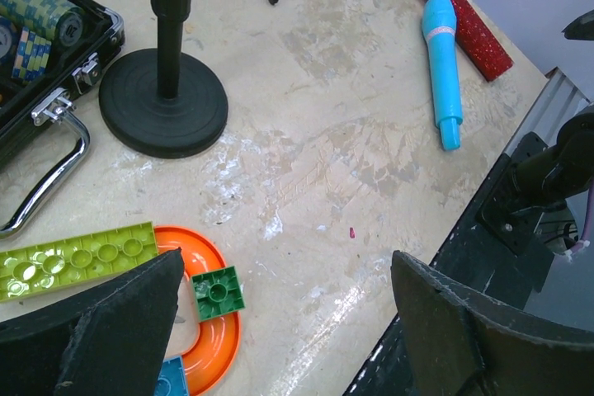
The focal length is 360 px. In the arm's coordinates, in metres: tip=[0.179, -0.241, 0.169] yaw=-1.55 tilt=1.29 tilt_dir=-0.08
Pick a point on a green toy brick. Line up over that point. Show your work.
Green toy brick: at (46, 267)
Going straight down, the gripper lands at: (234, 302)
Offset right in the image ≈ -0.124 m
Offset up in the image ≈ 0.017 m
Image right, in the arm's axes = (cos(yaw), sin(yaw)) = (cos(-1.55), sin(-1.55)) = (0.021, -1.000)
Image up, in the arm's axes = (-sin(yaw), cos(yaw)) = (1.000, 0.021)
Move = offset right × image right + offset up × image up = -0.124 × (0.021, -1.000) + 0.017 × (1.000, 0.021) = (0.014, 0.124) m
New position = tip + move = (0.179, -0.241) + (0.014, 0.124) = (0.193, -0.117) m
Distance to move = √(0.014² + 0.124²) = 0.125 m
Lined up before moving (within 0.02 m)? 0.125 ≥ 0.02, so no
